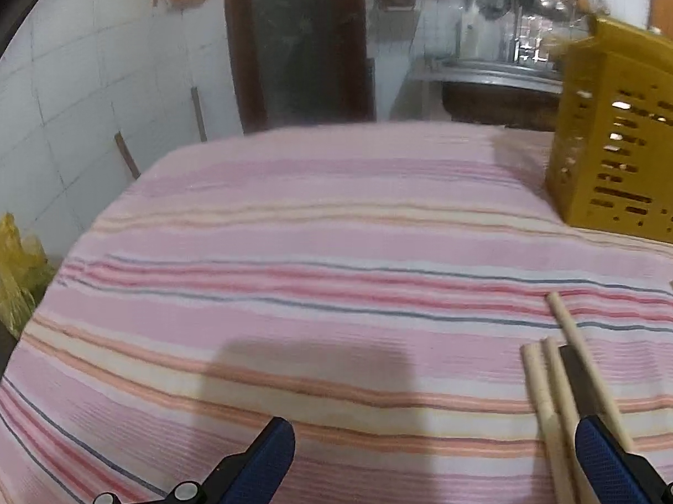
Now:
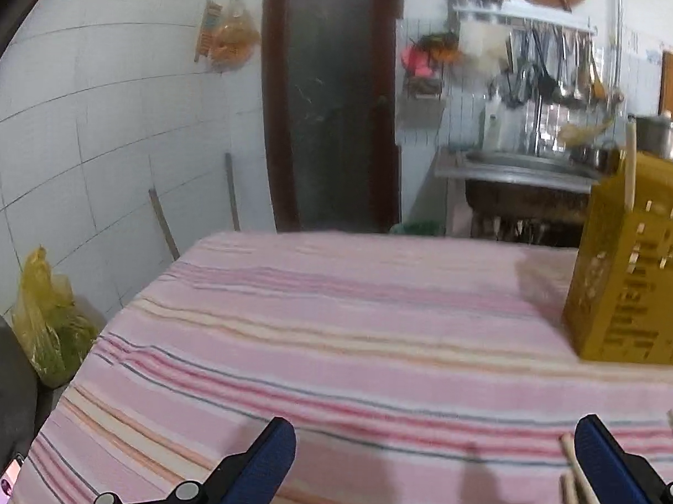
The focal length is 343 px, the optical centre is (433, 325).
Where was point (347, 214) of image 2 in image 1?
hidden
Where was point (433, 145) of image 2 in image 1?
[407, 56]
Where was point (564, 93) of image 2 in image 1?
[546, 4]
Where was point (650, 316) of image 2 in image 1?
[641, 179]
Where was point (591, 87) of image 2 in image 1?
[575, 0]
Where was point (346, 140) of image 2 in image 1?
[316, 57]
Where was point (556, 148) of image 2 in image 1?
[538, 59]
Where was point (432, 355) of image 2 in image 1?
[395, 216]
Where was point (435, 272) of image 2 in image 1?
[402, 147]
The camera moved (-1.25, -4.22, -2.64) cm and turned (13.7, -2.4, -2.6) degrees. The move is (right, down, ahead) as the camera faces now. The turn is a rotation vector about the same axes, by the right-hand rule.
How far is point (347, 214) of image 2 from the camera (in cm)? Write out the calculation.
Same point in image 1: hidden, so can't triangulate
Depth by eye ≈ 157.2 cm
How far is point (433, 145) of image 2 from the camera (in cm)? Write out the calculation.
Same point in image 1: (407, 56)
Lens distortion: too large to triangulate
Depth by eye ≈ 134.1 cm
